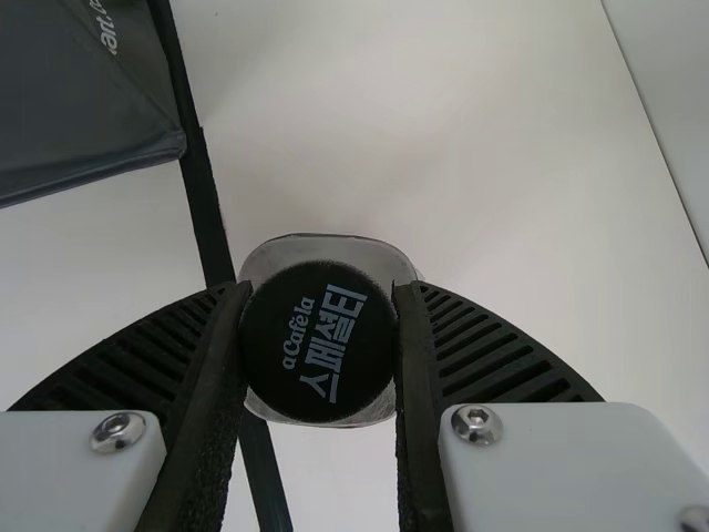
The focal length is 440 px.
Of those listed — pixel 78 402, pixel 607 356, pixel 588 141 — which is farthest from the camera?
pixel 588 141

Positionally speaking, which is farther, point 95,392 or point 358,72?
point 358,72

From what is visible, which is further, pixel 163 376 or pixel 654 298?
pixel 654 298

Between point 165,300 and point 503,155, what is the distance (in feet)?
0.78

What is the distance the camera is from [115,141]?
25.3 centimetres

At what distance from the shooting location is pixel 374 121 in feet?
0.96

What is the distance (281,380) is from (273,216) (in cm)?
19.1

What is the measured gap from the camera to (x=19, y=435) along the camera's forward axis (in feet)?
0.20

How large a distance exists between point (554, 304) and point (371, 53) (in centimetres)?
20.8

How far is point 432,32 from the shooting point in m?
0.30

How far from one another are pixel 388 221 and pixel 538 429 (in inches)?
8.82

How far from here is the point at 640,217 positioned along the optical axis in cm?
28.7

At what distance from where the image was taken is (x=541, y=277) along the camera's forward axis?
277mm

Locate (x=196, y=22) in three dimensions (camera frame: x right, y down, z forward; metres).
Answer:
(-0.110, -0.169, 0.300)

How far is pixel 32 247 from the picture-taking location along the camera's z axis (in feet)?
0.88

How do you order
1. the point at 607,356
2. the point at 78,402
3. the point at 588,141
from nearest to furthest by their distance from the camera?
the point at 78,402
the point at 607,356
the point at 588,141

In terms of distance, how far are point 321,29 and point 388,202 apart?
0.438 ft

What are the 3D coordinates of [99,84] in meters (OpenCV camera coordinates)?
(-0.121, -0.085, 0.203)

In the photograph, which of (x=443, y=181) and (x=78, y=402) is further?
(x=443, y=181)

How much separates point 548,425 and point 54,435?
0.07m

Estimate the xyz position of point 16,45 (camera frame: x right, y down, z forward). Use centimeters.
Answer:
(-13.2, -8.6, 16.8)

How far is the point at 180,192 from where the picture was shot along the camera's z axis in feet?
0.91

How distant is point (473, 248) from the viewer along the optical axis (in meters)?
0.28
